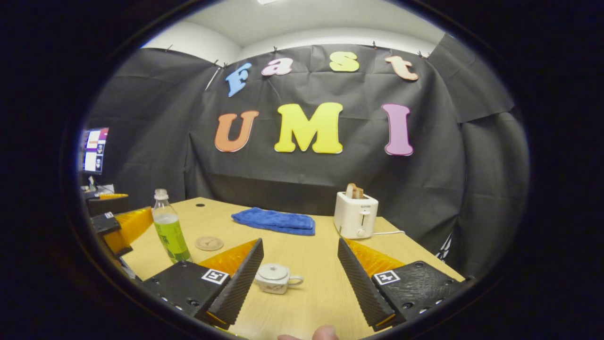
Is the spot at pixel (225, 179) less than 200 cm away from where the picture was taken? Yes.
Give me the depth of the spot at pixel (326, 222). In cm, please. It's about 67.9 cm away.
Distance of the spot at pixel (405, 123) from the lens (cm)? It's about 57.9 cm away.
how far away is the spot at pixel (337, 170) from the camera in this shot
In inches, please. Approximately 28.0 in.
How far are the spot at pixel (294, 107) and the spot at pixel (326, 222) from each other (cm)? It's about 70.0 cm.
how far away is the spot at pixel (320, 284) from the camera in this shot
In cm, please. Maybe 24.8 cm.
